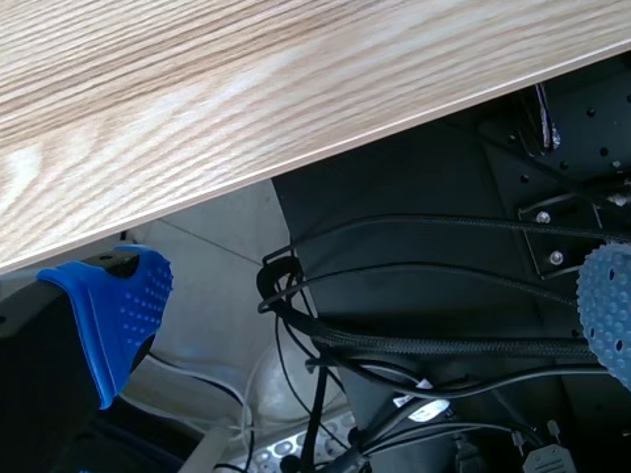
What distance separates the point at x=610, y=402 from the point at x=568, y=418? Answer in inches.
I'd say 1.3 inches.
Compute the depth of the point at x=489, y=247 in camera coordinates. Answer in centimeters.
About 37.7 centimeters.
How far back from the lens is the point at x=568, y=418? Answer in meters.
It's 0.376 meters away.
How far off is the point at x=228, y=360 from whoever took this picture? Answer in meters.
Roughly 0.903 meters from the viewpoint.
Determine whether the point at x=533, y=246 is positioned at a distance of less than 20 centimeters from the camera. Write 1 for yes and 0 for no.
0
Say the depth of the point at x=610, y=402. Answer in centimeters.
36.8 centimeters.
